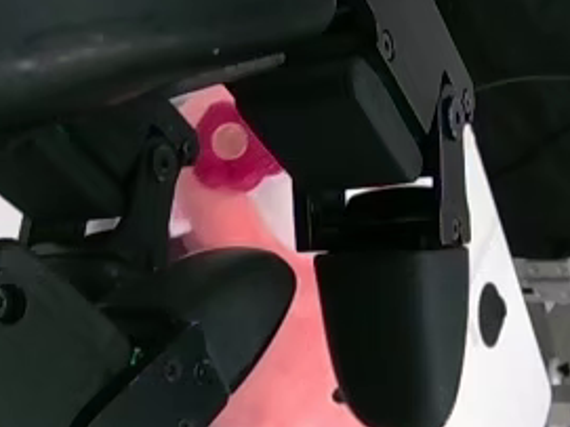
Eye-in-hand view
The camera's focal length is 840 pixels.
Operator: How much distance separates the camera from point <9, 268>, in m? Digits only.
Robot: 0.088
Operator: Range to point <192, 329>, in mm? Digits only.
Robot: 113
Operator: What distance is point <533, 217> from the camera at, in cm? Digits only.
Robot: 109.0
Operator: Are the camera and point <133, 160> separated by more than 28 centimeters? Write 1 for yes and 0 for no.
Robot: 0
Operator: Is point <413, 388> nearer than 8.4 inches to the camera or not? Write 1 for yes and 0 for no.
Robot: 1
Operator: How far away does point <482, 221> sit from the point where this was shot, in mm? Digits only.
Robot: 732
